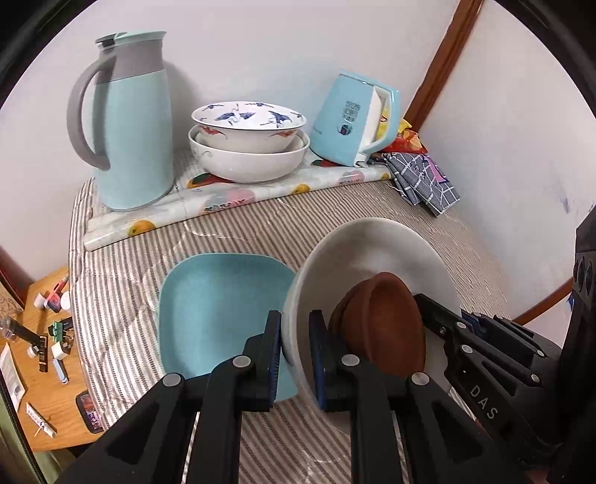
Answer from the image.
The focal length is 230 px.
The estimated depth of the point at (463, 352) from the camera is 3.3 inches.
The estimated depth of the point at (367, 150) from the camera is 16.3 inches.
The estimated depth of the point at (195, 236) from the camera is 10.7 inches.
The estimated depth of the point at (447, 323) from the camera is 4.5 inches.
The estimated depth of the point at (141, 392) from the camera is 6.1 inches.
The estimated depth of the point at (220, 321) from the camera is 8.2 inches.
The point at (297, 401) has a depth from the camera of 7.7 inches.
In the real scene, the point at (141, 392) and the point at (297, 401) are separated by 6.1 inches, point to point.
